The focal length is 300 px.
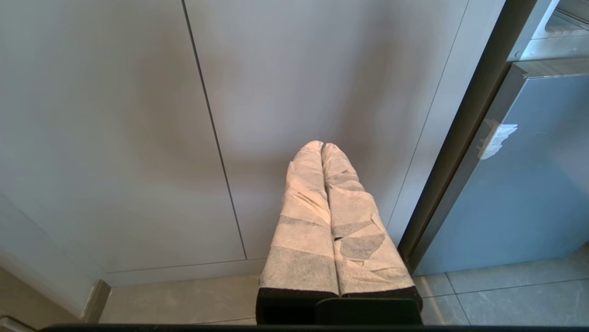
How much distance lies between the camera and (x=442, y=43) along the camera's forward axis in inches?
21.72

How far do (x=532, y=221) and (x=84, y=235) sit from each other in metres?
1.272

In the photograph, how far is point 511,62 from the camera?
0.574 metres

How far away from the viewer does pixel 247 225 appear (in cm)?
87.7

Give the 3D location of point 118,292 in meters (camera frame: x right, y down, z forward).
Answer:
(-0.600, 0.435, 1.046)

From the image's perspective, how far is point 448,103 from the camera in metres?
0.654

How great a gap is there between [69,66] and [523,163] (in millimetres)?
932

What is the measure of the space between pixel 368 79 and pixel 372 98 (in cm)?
4.8

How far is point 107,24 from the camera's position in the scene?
0.463 m

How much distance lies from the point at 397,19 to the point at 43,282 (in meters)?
1.020

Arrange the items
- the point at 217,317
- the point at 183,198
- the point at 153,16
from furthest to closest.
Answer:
1. the point at 217,317
2. the point at 183,198
3. the point at 153,16

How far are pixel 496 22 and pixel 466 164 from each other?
304 millimetres

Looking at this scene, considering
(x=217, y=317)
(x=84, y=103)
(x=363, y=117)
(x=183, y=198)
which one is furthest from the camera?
(x=217, y=317)

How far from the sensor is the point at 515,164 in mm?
687

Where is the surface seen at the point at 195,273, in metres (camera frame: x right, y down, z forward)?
(-0.329, 0.363, 1.037)

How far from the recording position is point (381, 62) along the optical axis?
1.852 feet

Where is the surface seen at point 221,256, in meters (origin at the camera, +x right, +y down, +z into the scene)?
(-0.228, 0.288, 0.982)

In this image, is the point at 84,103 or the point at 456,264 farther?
the point at 456,264

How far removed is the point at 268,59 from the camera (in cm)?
53.4

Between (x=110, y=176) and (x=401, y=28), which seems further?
(x=110, y=176)

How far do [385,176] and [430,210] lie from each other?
0.211 meters

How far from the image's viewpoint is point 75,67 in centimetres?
50.1
